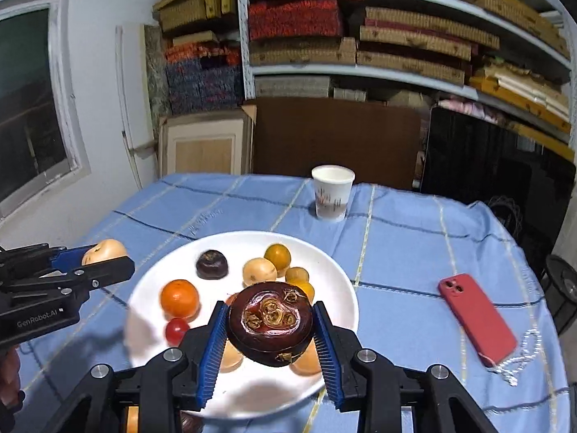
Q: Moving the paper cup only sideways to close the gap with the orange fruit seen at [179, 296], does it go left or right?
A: left
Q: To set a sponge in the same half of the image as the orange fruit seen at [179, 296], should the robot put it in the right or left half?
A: left
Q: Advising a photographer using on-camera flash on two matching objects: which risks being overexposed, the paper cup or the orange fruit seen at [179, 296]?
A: the orange fruit
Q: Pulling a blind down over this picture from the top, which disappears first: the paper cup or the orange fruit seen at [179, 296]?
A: the paper cup
